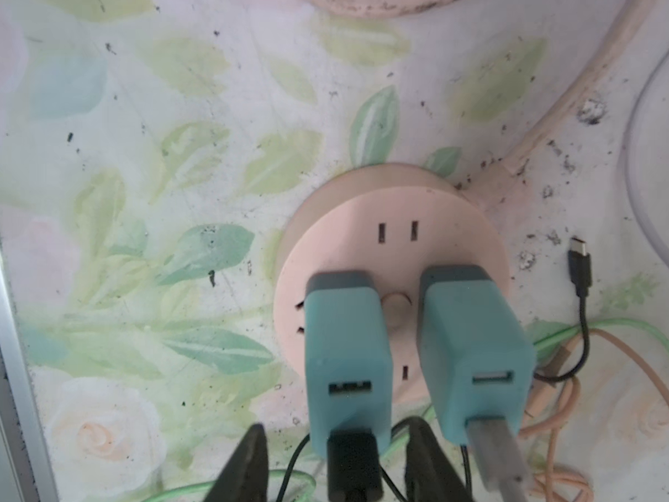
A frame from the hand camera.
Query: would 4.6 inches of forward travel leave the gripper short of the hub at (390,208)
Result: No
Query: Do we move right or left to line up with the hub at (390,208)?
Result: right
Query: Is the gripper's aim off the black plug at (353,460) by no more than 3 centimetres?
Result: Yes
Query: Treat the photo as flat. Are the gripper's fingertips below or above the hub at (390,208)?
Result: Below
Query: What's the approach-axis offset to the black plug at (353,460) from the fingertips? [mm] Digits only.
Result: 5
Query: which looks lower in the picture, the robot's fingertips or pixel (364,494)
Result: Pixel (364,494)
